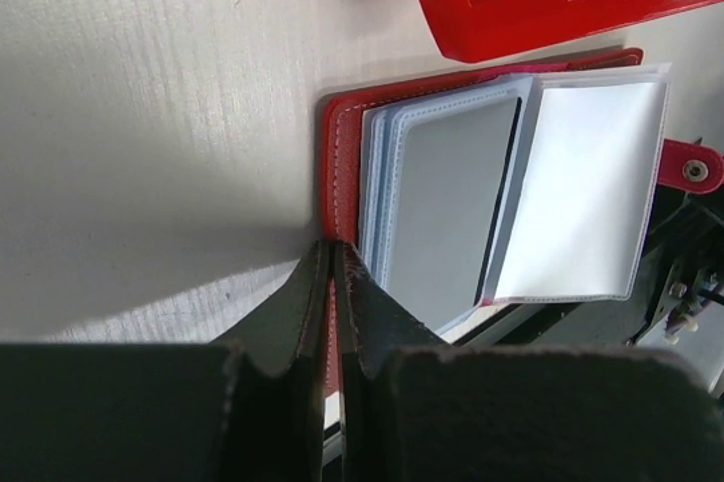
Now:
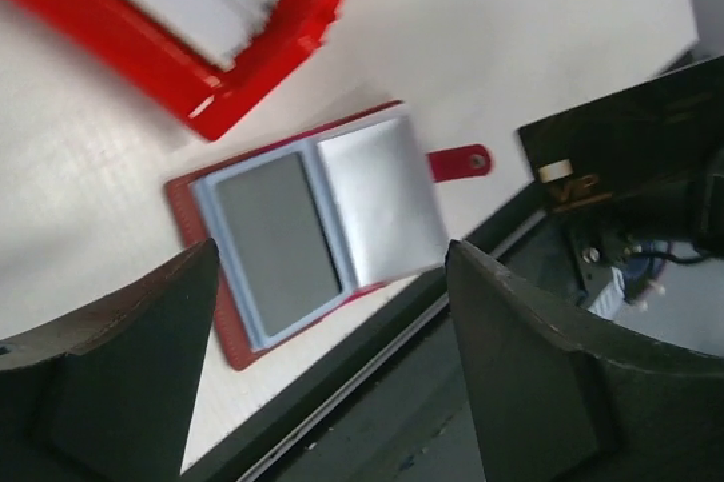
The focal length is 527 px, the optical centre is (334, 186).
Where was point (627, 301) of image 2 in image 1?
[665, 332]
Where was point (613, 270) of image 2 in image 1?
[671, 302]
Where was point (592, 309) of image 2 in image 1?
[643, 338]
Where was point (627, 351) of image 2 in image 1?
on the gripper
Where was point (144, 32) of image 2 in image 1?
out of view
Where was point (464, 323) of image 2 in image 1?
on the gripper
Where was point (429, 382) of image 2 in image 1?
hidden
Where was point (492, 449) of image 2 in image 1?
on the gripper
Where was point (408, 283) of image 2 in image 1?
hidden
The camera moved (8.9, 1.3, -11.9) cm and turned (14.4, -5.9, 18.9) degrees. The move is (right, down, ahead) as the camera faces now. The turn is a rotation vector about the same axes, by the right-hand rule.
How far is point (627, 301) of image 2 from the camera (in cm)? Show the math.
Match in image 1: (665, 332)
Lens distortion: small
With the camera's turn undone = (665, 332) rotated by (-14.4, 5.9, -18.9) degrees = (838, 354)
Disparity in x = 838 - 627 = 211 px
Pixels from centre = 838 - 334 = 504 px
Depth = (focal length × move right - pixels from centre × move ahead) / disparity = (527 × 8.9 - 504 × (-11.9)) / 211 = (4690.3 - (-5997.6)) / 211 = 10687.9 / 211 = 50.7 cm
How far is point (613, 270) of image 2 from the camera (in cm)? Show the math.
Match in image 1: (671, 302)
Lens distortion: small
With the camera's turn undone = (671, 302) rotated by (-14.4, 5.9, -18.9) degrees = (826, 317)
Disparity in x = 826 - 613 = 213 px
Pixels from centre = 826 - 334 = 492 px
Depth = (focal length × move right - pixels from centre × move ahead) / disparity = (527 × 8.9 - 492 × (-11.9)) / 213 = (4690.3 - (-5854.8)) / 213 = 10545.1 / 213 = 49.5 cm
